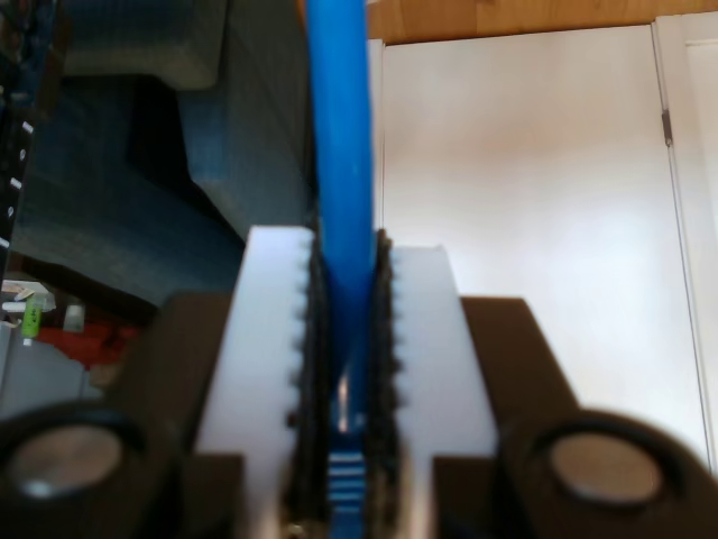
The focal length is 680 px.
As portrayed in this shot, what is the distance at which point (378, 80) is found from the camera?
6.428ft

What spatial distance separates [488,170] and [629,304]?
48.3 centimetres

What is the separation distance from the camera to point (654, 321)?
1.516 metres

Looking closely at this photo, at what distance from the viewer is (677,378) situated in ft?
4.814

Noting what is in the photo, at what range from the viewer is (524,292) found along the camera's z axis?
63.67 inches

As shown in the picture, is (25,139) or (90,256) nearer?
(25,139)

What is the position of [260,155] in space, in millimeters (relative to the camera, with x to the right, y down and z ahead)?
(-196, -205, 1260)

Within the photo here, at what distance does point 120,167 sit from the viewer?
104.2cm

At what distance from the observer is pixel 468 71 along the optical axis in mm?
1885

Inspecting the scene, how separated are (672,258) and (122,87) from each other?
47.12 inches

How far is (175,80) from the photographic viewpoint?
1.001m

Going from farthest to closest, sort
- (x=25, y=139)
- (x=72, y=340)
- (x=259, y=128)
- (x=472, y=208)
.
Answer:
(x=72, y=340), (x=472, y=208), (x=259, y=128), (x=25, y=139)

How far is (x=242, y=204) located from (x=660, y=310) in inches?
37.58

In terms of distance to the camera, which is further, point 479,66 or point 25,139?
point 479,66

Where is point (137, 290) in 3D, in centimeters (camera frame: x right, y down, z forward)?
(-39.5, 4.0, 118.2)

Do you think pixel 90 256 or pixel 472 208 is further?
pixel 472 208

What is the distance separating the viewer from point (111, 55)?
93.1 cm

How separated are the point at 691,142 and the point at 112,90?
50.89 inches

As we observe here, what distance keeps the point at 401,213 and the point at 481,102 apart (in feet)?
1.225

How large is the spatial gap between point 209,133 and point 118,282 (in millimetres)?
299

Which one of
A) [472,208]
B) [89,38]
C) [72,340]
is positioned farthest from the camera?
[72,340]

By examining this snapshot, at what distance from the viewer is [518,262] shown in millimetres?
1645

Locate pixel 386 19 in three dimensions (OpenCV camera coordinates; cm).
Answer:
(5.4, -68.6, 190.5)
